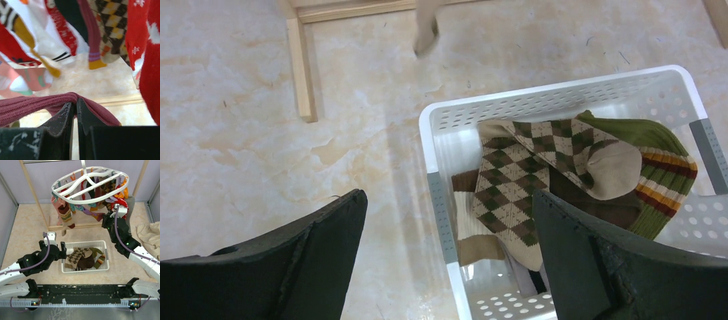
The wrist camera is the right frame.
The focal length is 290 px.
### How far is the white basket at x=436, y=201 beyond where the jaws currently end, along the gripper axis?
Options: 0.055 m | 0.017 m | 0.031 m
0.055 m

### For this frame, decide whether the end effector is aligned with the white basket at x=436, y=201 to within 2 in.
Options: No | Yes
No

